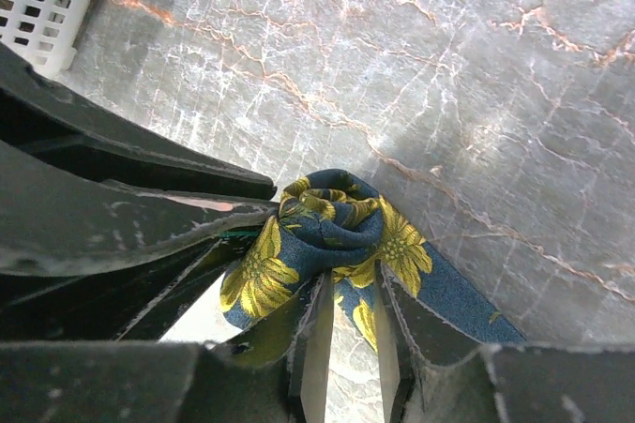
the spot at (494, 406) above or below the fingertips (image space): below
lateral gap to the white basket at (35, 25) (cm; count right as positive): -19
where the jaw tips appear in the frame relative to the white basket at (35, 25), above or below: below
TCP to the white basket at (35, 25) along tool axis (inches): 6
